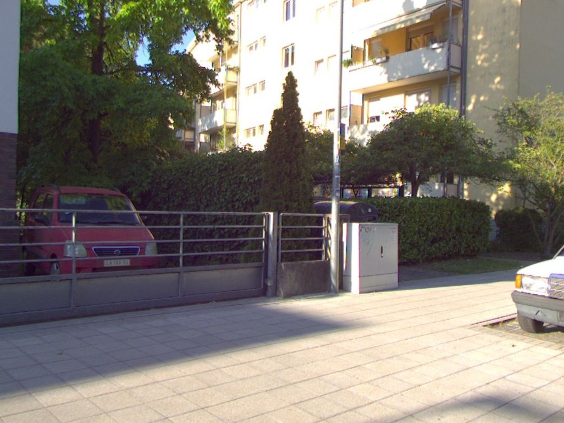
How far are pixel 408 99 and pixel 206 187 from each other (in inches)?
658

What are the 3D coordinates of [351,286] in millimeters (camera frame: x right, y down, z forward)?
(1105, 1176, 9033)

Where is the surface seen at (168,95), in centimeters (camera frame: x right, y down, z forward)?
(-268, -262, 1283)

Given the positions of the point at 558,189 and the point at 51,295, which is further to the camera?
the point at 558,189

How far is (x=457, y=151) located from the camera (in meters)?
13.9

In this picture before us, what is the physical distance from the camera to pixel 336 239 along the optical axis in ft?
28.9

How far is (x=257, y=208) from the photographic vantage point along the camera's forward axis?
368 inches

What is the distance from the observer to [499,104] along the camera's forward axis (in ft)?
73.2

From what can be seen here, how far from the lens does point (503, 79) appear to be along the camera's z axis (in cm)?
2225

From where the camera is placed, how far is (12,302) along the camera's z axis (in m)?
5.77

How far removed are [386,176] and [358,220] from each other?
904 cm

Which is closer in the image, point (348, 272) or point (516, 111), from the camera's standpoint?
point (348, 272)

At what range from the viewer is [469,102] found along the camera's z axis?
76.3 ft

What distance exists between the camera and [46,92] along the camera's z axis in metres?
12.9

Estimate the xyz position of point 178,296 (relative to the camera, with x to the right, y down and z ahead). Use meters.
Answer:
(-1.39, 1.09, 7.27)

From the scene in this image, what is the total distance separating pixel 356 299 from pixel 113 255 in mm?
3507

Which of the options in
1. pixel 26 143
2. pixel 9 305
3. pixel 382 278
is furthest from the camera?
pixel 26 143

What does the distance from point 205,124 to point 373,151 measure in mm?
28784

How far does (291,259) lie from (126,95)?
699 centimetres

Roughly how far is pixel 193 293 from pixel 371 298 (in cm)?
268

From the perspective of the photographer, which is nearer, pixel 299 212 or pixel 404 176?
pixel 299 212

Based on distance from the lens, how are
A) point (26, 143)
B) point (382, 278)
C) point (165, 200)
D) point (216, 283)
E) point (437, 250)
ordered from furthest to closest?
point (26, 143), point (437, 250), point (165, 200), point (382, 278), point (216, 283)

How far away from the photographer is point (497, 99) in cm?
2238
